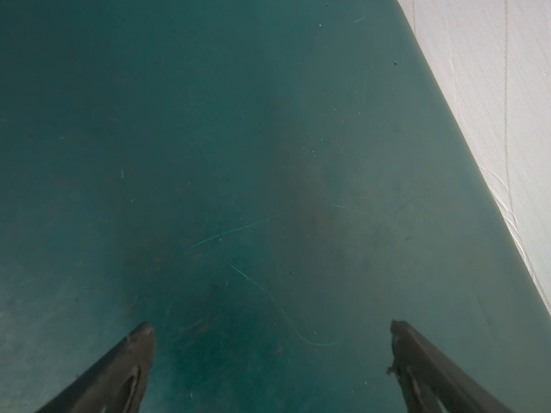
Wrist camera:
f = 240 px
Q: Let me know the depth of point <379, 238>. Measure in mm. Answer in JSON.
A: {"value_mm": 250}
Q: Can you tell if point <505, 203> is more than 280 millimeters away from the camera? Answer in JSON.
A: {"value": true}
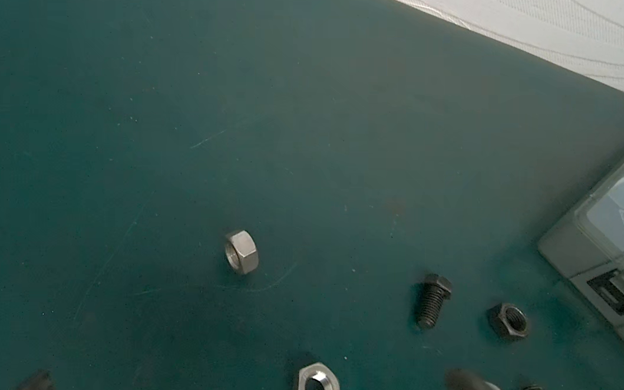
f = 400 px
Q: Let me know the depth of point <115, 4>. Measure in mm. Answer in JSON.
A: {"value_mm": 343}
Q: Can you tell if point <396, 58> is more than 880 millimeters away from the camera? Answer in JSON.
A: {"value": false}
